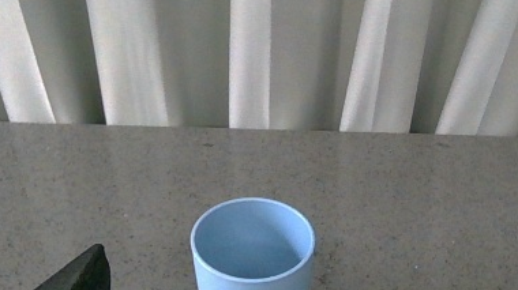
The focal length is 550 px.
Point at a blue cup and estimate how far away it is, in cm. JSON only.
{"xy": [251, 283], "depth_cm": 31.1}
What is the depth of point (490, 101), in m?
0.649
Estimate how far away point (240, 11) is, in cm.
57.1
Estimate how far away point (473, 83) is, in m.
0.624
